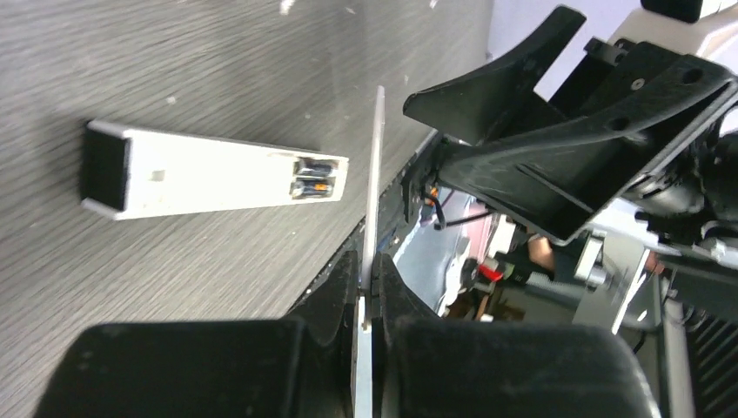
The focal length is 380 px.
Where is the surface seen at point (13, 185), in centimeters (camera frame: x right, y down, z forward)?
(-10.6, -0.7, 11.1)

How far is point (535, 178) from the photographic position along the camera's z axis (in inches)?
7.34

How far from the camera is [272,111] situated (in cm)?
20.4

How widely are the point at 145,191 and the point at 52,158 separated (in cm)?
2.9

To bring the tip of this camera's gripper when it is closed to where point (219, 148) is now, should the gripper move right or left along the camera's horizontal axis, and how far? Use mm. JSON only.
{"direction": "left", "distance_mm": 56}

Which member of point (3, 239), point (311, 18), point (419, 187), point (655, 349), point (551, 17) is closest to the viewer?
point (3, 239)

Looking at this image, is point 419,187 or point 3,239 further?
point 419,187

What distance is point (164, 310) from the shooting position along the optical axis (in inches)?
6.83

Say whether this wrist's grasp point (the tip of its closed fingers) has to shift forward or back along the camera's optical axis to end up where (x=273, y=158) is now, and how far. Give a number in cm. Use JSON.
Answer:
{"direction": "forward", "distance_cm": 3.1}

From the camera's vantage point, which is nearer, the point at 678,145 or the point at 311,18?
the point at 678,145

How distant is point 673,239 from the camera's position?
11.02 inches

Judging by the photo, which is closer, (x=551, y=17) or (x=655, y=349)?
(x=551, y=17)

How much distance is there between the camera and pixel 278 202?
7.55 inches

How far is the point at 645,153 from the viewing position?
0.576 ft

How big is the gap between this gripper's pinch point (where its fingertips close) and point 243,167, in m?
0.07

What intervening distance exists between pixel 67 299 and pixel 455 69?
0.49 m

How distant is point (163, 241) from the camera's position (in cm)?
16.3

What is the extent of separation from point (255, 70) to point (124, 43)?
0.07 m

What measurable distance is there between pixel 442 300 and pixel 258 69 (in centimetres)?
75.6

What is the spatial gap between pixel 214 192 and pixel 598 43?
0.24 meters

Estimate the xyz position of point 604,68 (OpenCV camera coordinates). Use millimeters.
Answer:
(141, -85, 223)

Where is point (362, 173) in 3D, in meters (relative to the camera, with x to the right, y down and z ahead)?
(-0.006, -0.031, 0.329)

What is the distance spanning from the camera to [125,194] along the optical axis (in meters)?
0.12

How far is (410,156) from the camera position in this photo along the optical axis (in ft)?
1.41

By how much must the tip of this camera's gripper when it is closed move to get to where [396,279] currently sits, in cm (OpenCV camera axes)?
(1.1, 0.2, -4.2)

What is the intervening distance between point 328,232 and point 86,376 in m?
0.27

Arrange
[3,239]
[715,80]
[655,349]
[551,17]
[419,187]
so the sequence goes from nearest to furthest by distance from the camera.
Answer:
[3,239], [715,80], [551,17], [419,187], [655,349]
